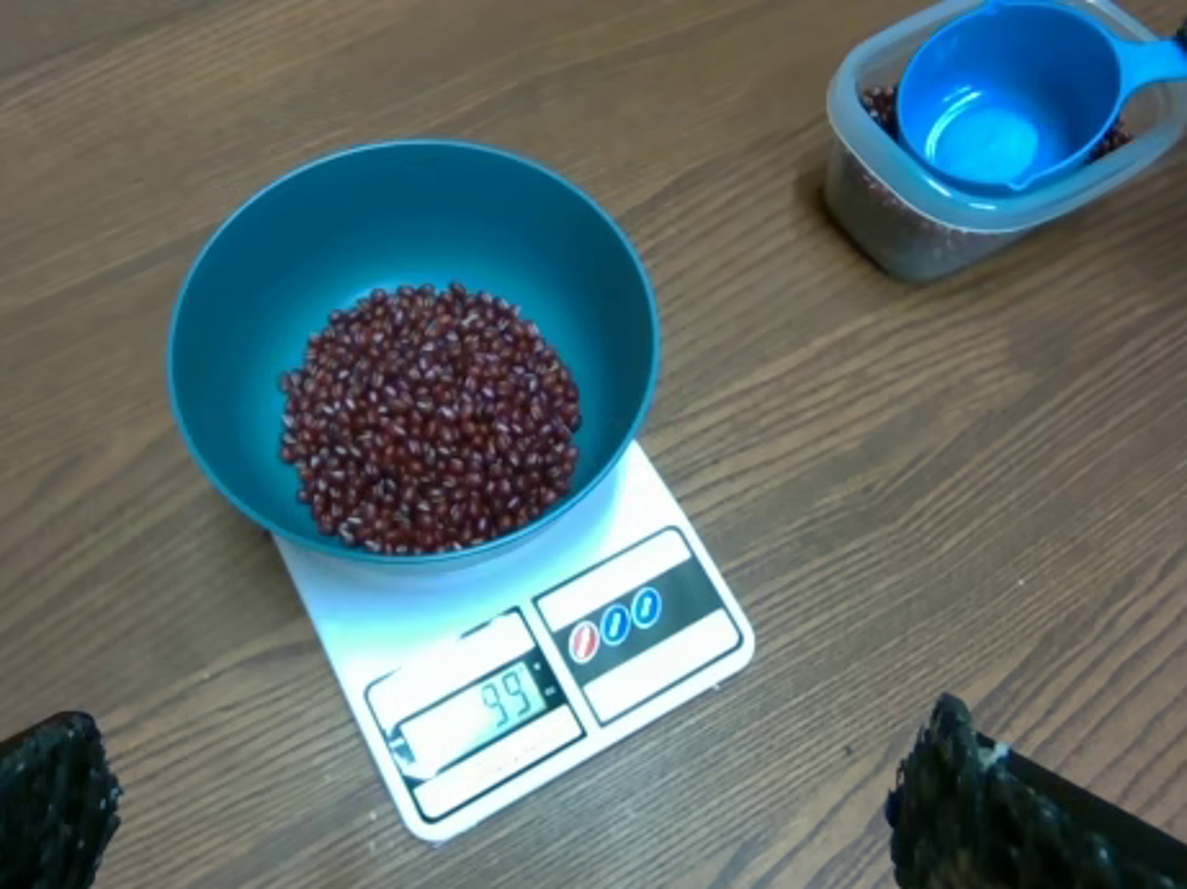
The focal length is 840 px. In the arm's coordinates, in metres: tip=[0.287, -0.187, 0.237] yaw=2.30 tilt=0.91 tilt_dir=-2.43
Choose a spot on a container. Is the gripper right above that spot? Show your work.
Container: at (925, 228)
Spot straight below the gripper: (501, 837)
Error right in the picture ≈ 0.186 m
Error up in the picture ≈ 0.250 m
Picture right, in the arm's axes = (cos(yaw), sin(yaw)) = (cos(2.30), sin(2.30)) = (-0.666, 0.746)
Picture up, in the arm's axes = (-sin(yaw), cos(yaw)) = (-0.746, -0.666)
Move = error right × picture right + error up × picture up = 0.186 × (-0.666, 0.746) + 0.250 × (-0.746, -0.666) = (-0.310, -0.028) m
New position = tip + move = (0.287, -0.187) + (-0.310, -0.028) = (-0.023, -0.215) m
Length of the move = √((-0.310)² + (-0.028)²) = 0.311 m
Lined up (within 0.02 m)? 0.311 ≥ 0.02, so no
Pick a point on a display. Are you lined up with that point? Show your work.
Display: at (498, 704)
Spot straight below the gripper: (501, 837)
Error right in the picture ≈ -0.003 m
Error up in the picture ≈ 0.047 m
Picture right, in the arm's axes = (cos(yaw), sin(yaw)) = (cos(2.30), sin(2.30)) = (-0.666, 0.746)
Picture up, in the arm's axes = (-sin(yaw), cos(yaw)) = (-0.746, -0.666)
Move = error right × picture right + error up × picture up = -0.003 × (-0.666, 0.746) + 0.047 × (-0.746, -0.666) = (-0.033, -0.034) m
New position = tip + move = (0.287, -0.187) + (-0.033, -0.034) = (0.254, -0.221) m
Length of the move = √((-0.033)² + (-0.034)²) = 0.047 m
Lined up (within 0.02 m)? 0.047 ≥ 0.02, so no
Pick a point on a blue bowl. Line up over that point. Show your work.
Blue bowl: at (418, 210)
Spot straight below the gripper: (501, 837)
Error right in the picture ≈ -0.039 m
Error up in the picture ≈ 0.233 m
Picture right, in the arm's axes = (cos(yaw), sin(yaw)) = (cos(2.30), sin(2.30)) = (-0.666, 0.746)
Picture up, in the arm's axes = (-sin(yaw), cos(yaw)) = (-0.746, -0.666)
Move = error right × picture right + error up × picture up = -0.039 × (-0.666, 0.746) + 0.233 × (-0.746, -0.666) = (-0.148, -0.184) m
New position = tip + move = (0.287, -0.187) + (-0.148, -0.184) = (0.139, -0.371) m
Length of the move = √((-0.148)² + (-0.184)²) = 0.236 m
Lined up before the move (within 0.02 m)? 0.236 ≥ 0.02, so no
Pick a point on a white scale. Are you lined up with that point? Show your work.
White scale: at (513, 655)
Spot straight below the gripper: (501, 837)
Error right in the picture ≈ 0.003 m
Error up in the picture ≈ 0.065 m
Picture right, in the arm's axes = (cos(yaw), sin(yaw)) = (cos(2.30), sin(2.30)) = (-0.666, 0.746)
Picture up, in the arm's axes = (-sin(yaw), cos(yaw)) = (-0.746, -0.666)
Move = error right × picture right + error up × picture up = 0.003 × (-0.666, 0.746) + 0.065 × (-0.746, -0.666) = (-0.050, -0.041) m
New position = tip + move = (0.287, -0.187) + (-0.050, -0.041) = (0.237, -0.228) m
Length of the move = √((-0.050)² + (-0.041)²) = 0.065 m
Lined up (within 0.02 m)? 0.065 ≥ 0.02, so no
